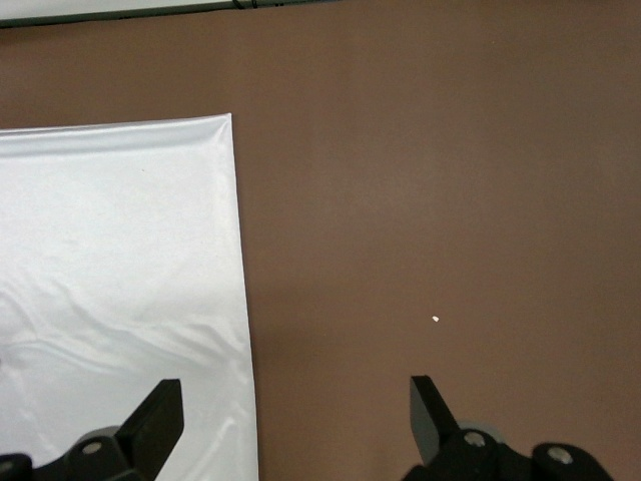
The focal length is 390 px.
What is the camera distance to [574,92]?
62.0 centimetres

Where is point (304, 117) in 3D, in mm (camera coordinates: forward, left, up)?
(620, 29, 199)

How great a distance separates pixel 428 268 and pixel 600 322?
0.298 m

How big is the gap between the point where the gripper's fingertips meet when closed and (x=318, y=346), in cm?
47.6

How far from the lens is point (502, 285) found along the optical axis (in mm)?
626

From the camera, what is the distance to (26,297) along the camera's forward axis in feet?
2.035

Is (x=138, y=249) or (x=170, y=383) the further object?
(x=138, y=249)

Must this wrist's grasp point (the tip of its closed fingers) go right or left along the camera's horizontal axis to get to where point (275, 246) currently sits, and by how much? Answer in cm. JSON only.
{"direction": "left", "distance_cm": 6.5}

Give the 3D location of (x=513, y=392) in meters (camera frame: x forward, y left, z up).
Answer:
(0.629, -0.311, -0.246)

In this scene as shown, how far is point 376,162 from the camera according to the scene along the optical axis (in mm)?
622

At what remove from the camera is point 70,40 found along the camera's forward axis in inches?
24.31

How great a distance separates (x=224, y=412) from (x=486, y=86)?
67.4cm

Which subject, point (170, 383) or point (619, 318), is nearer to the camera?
point (170, 383)

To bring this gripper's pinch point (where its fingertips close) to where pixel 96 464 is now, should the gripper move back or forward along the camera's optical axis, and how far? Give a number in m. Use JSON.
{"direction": "back", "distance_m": 0.068}

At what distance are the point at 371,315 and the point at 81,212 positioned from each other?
49.5cm

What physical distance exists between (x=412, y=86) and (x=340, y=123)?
0.130m

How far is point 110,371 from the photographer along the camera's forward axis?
0.624m

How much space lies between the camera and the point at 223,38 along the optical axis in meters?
0.618

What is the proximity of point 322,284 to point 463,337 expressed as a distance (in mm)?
245

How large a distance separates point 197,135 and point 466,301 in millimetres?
507

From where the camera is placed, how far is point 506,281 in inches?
24.62

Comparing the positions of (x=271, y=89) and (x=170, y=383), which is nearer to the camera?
(x=170, y=383)

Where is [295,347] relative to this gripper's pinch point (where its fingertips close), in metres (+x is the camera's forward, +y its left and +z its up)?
(0.463, 0.033, -0.110)

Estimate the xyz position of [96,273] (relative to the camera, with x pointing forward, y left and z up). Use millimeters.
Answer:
(622, 366, -50)

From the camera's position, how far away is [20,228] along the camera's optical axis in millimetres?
619
